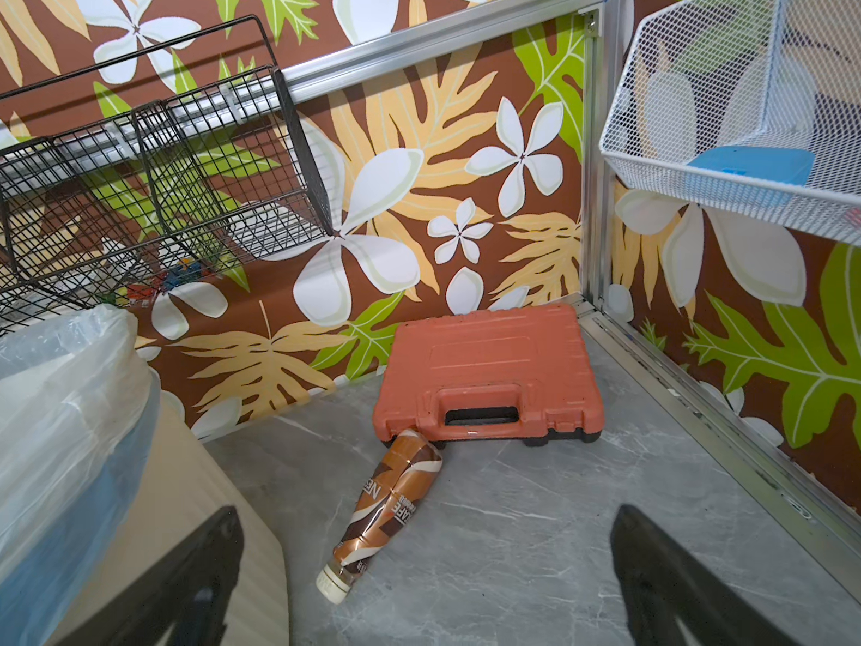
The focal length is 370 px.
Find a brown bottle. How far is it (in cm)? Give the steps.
Pixel: (387, 507)
Edges: (356, 504), (399, 532)
Apparent span = √((399 - 356)² + (532 - 504)²) = 51 px
Physical span ≈ 5.1 cm
Distance from the camera = focal length · physical span / apparent span = 370 · 5.1 / 51 = 37.0 cm
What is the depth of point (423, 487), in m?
0.391
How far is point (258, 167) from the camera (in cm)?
43.0
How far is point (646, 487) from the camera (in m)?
0.370
